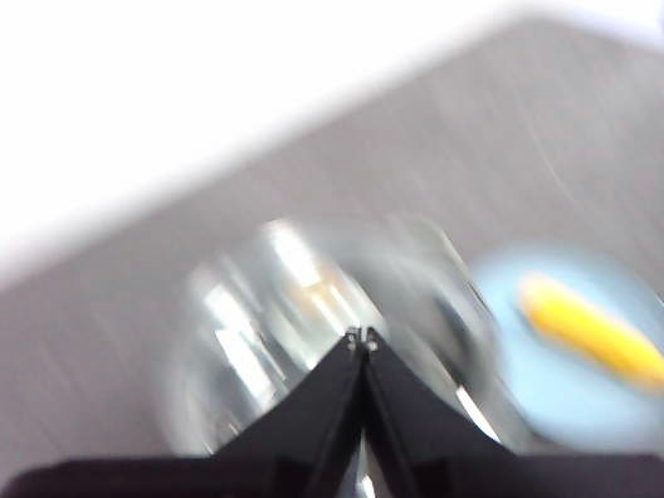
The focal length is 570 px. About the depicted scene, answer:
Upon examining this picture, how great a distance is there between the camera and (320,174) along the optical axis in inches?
31.54

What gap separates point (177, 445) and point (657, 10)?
1529mm

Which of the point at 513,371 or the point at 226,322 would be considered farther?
the point at 513,371

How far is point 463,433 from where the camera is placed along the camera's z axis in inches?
3.32

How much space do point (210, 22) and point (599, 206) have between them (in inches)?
21.48

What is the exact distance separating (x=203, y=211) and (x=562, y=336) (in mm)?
480

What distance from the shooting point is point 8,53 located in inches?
25.24

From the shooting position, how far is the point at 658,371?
0.481m

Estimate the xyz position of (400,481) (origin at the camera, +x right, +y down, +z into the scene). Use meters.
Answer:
(0.010, 0.033, 0.081)

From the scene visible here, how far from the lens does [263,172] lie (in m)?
0.820

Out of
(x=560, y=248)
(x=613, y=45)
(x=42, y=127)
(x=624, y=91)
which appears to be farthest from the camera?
(x=613, y=45)

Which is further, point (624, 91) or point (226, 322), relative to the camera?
point (624, 91)

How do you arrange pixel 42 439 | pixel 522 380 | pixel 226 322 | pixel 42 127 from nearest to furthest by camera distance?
1. pixel 226 322
2. pixel 522 380
3. pixel 42 439
4. pixel 42 127

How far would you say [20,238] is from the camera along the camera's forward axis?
29.69 inches

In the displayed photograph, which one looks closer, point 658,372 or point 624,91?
point 658,372

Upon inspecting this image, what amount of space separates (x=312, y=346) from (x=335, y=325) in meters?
0.021

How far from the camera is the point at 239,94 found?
0.833 m

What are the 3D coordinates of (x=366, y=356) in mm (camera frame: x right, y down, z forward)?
(7, 21, 114)

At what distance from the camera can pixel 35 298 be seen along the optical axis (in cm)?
70.4

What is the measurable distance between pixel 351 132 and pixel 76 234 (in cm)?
41.1

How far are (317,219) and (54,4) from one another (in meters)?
0.380

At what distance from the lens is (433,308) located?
454 millimetres

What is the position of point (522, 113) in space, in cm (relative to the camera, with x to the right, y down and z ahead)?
(28.5, -20.3, 83.8)
